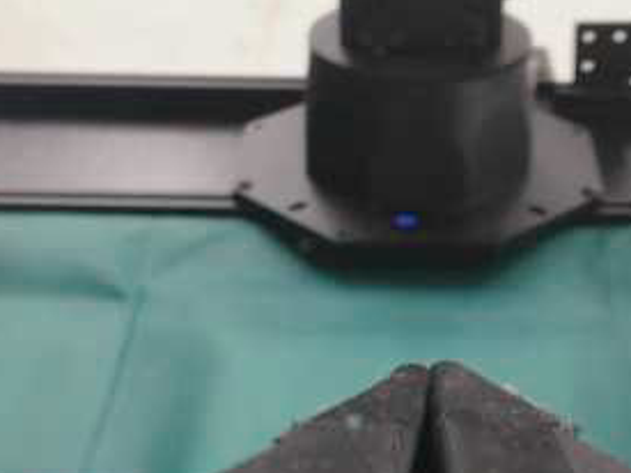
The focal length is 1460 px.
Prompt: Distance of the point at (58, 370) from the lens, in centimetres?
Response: approximately 68.8 centimetres

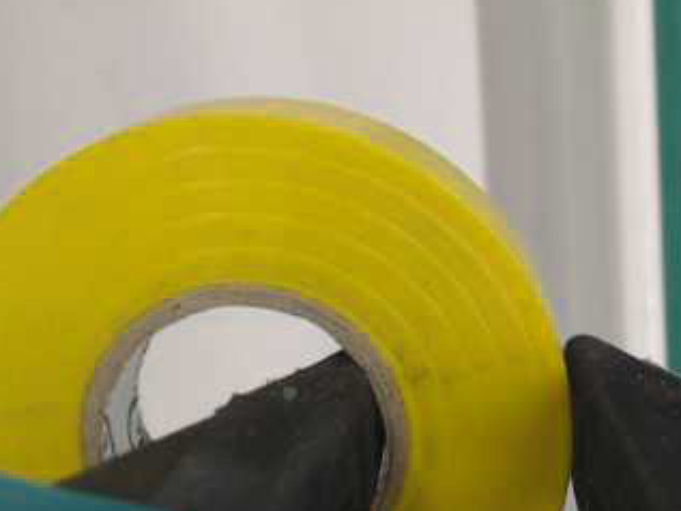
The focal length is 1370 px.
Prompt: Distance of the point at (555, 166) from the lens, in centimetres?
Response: approximately 32.4 centimetres

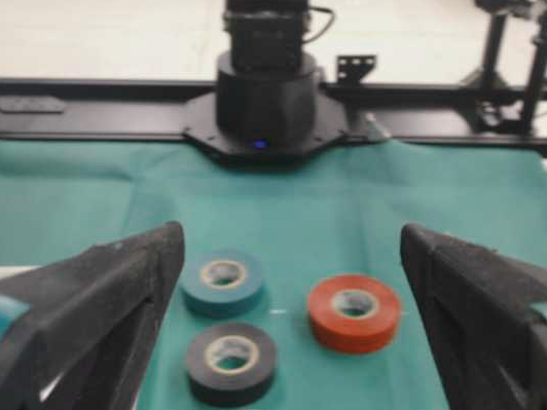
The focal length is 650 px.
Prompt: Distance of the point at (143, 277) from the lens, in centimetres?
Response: approximately 13.1 centimetres

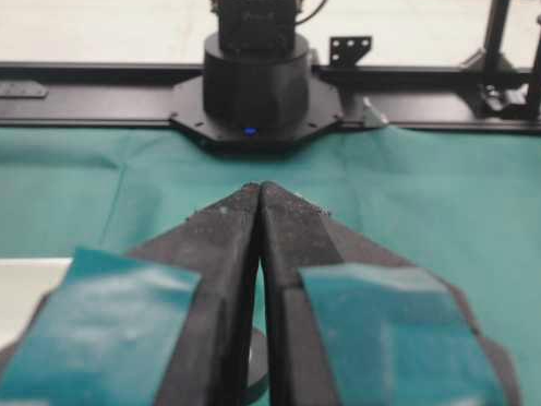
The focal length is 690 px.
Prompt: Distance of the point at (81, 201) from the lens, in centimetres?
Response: approximately 68.3 centimetres

